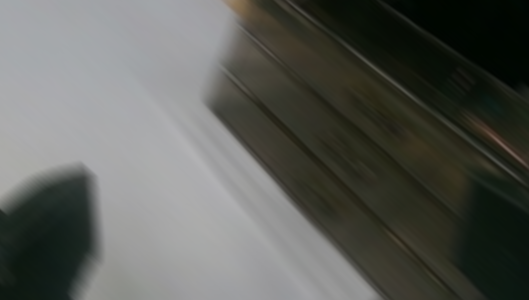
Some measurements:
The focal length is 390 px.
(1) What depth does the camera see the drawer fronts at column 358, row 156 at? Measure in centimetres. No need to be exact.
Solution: 23
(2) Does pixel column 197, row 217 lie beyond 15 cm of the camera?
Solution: Yes
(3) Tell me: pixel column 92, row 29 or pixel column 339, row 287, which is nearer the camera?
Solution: pixel column 339, row 287
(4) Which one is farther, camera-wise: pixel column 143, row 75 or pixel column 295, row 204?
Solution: pixel column 143, row 75
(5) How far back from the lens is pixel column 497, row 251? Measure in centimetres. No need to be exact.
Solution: 8
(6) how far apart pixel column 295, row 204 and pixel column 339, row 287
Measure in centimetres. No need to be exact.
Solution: 6
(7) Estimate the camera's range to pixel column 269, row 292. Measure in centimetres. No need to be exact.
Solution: 21
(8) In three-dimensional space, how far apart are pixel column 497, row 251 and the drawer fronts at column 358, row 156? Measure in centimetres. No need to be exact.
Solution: 15
